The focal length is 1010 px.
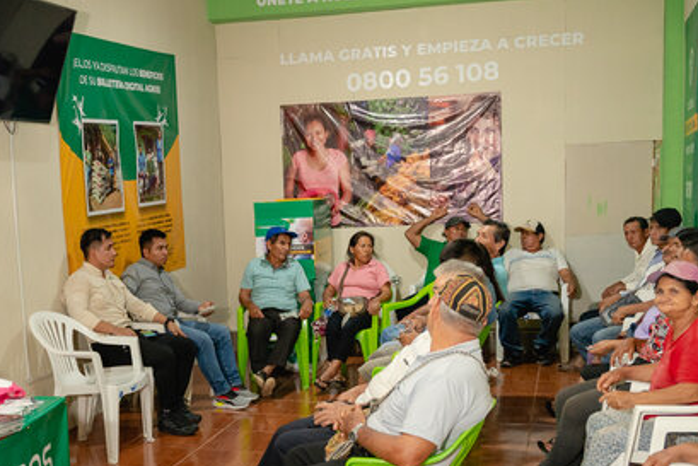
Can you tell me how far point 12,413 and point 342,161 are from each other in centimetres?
689

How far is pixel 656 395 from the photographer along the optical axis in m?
3.99

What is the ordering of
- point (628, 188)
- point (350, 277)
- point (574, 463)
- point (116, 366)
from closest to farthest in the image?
1. point (574, 463)
2. point (116, 366)
3. point (350, 277)
4. point (628, 188)

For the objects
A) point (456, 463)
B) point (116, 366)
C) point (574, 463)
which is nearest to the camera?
point (456, 463)

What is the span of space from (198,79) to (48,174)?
3049 mm

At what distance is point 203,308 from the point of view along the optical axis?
7122 mm

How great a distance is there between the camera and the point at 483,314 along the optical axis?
11.6 ft

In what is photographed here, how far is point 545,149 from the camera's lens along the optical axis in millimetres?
9345

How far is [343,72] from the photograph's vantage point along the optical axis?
951cm

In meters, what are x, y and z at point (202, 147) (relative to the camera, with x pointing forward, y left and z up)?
(9.11, 1.32, 0.76)

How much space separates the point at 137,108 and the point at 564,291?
146 inches

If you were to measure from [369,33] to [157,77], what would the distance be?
227 centimetres

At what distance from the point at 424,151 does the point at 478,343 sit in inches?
236

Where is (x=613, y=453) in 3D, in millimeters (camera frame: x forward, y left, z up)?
(4098, -1040, -876)

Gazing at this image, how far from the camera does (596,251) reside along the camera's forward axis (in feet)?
30.6

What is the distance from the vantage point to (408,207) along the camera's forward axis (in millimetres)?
9495

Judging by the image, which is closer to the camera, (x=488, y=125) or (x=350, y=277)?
(x=350, y=277)

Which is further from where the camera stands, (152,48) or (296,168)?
(296,168)

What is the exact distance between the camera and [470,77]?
369 inches

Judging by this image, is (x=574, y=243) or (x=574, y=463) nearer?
(x=574, y=463)

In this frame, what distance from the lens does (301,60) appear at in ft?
31.4

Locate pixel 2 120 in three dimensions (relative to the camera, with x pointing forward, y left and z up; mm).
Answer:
(5656, 1964, 644)

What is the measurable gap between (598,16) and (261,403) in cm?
462
